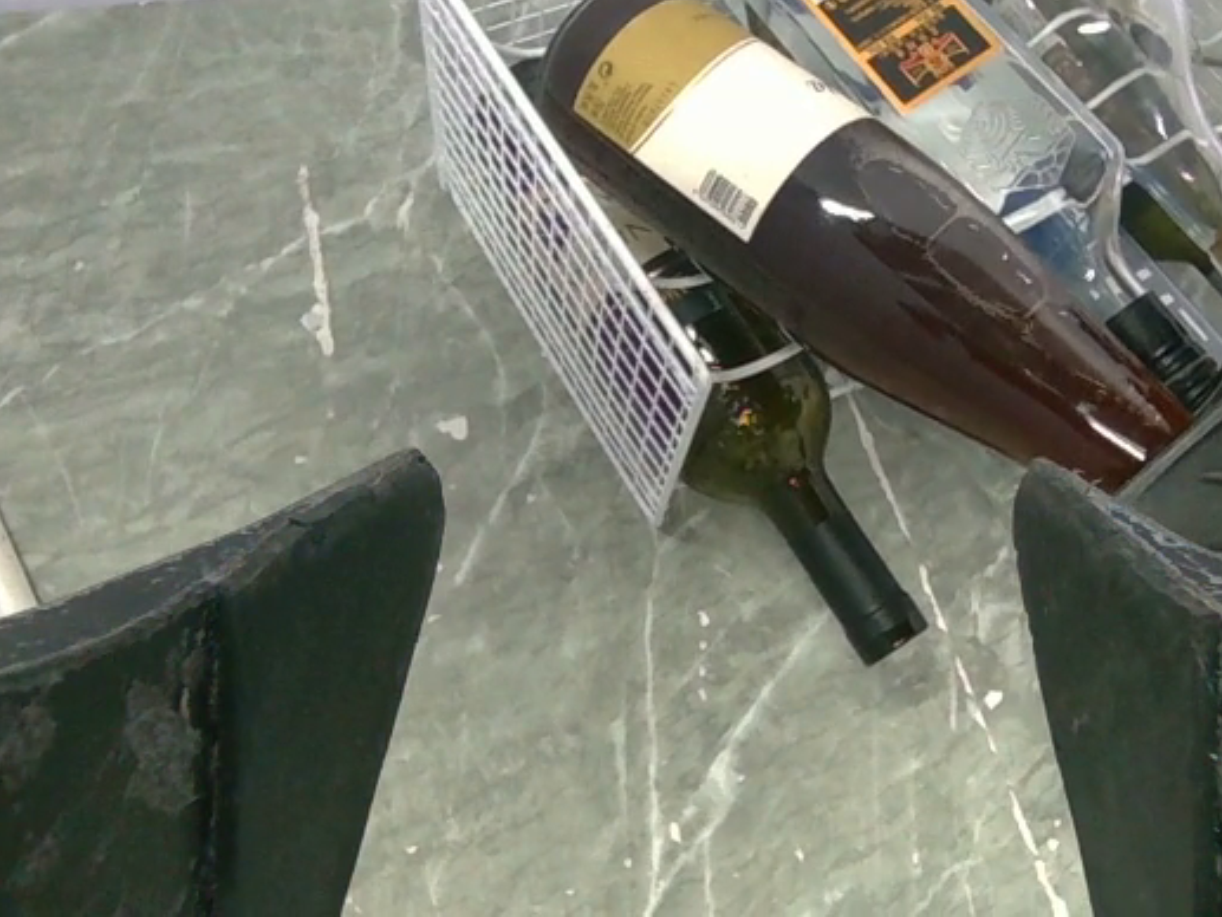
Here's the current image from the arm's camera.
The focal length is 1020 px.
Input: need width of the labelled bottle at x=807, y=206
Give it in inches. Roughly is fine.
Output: around 3 in
